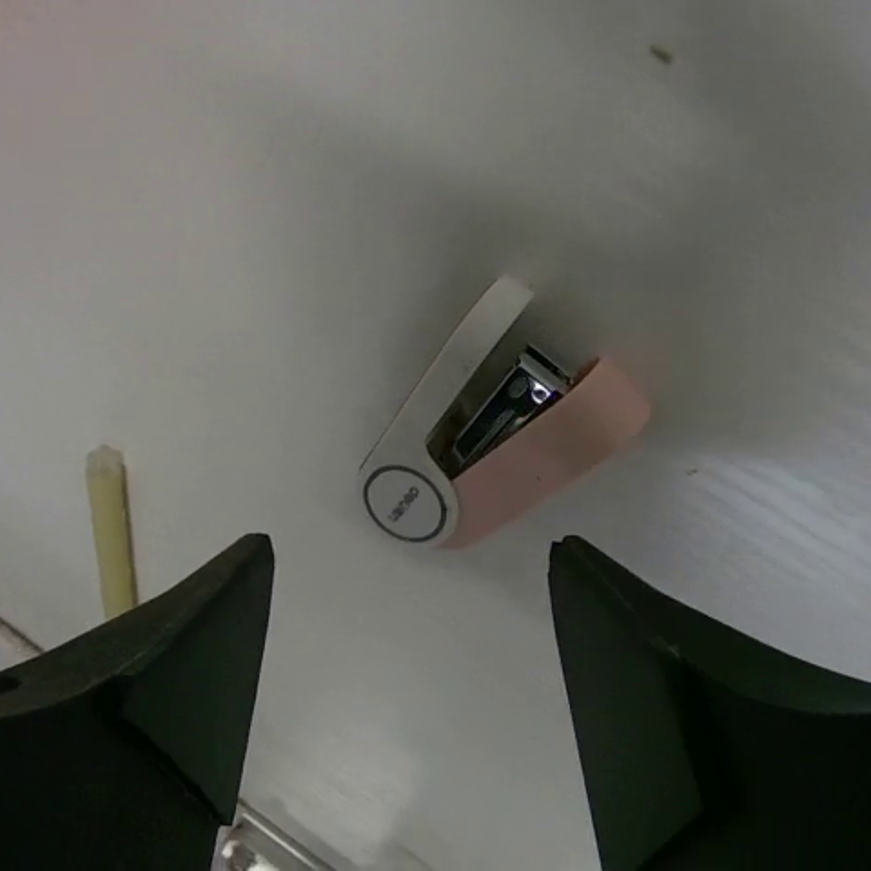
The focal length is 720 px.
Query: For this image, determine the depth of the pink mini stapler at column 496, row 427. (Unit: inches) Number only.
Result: 6.3
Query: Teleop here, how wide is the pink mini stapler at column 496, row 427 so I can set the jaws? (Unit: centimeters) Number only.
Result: 3.8
